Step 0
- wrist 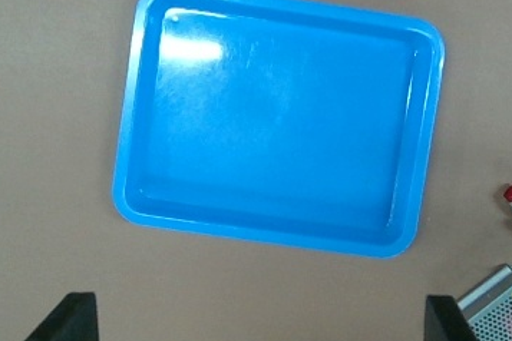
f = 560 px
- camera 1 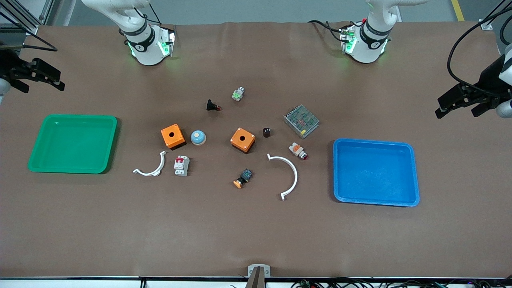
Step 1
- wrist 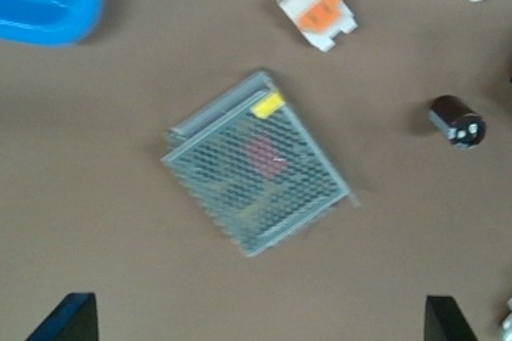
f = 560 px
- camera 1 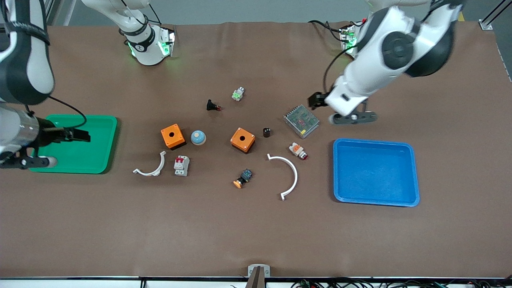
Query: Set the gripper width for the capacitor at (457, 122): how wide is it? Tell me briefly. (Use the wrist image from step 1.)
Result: Maybe 2.9 centimeters.
